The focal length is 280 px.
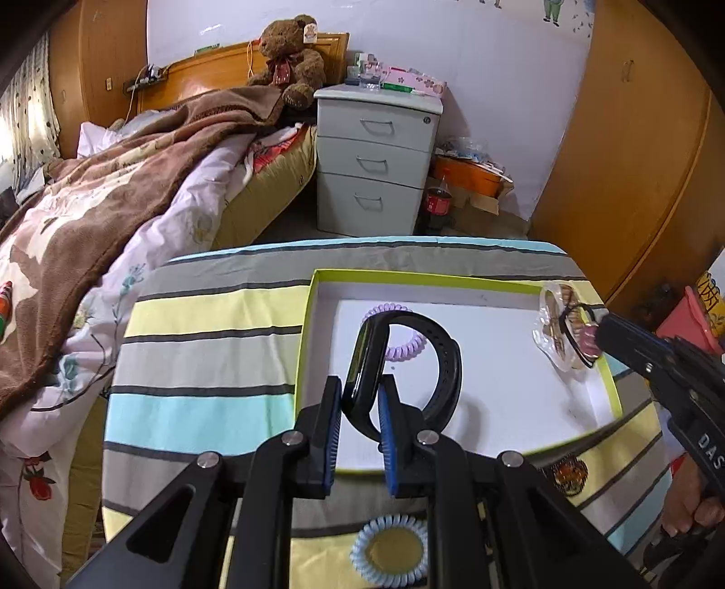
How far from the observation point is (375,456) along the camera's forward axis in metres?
0.165

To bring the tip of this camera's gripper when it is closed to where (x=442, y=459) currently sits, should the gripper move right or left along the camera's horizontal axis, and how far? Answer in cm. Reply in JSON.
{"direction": "right", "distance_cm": 2.3}

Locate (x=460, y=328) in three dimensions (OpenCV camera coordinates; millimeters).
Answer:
(90, 15, 235)

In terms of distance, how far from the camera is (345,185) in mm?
922

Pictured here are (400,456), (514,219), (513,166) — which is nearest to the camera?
(400,456)

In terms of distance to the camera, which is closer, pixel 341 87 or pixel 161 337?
pixel 161 337

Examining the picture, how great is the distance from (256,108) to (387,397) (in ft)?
3.314

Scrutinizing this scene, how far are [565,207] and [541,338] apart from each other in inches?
40.48

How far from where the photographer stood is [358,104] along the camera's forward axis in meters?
0.680

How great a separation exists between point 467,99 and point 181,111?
119.2 cm

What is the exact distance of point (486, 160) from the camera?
104.4 centimetres

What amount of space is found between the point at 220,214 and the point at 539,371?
0.602 meters

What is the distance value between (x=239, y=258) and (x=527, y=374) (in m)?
0.301

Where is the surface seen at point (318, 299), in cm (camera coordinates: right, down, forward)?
(-3.4, -1.1, 23.4)

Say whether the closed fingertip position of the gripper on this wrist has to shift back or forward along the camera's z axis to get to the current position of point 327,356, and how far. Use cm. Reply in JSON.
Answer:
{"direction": "forward", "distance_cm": 7.7}

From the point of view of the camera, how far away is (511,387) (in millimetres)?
202

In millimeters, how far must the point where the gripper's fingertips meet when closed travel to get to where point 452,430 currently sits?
97

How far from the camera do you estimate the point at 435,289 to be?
23.8 cm

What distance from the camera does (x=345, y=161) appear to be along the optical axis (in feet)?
2.788

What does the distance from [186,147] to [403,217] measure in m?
0.764

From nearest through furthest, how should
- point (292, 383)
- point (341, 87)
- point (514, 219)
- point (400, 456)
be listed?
point (400, 456), point (292, 383), point (341, 87), point (514, 219)

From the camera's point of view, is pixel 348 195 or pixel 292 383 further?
pixel 348 195

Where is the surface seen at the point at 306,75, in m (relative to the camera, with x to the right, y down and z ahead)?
(-0.180, -0.828, 0.702)

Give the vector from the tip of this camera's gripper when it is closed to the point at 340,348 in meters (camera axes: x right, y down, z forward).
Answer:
(-0.014, -0.007, 0.084)

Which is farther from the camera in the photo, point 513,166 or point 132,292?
point 513,166

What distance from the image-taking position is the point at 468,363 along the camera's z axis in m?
0.213

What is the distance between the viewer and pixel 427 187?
99.5cm
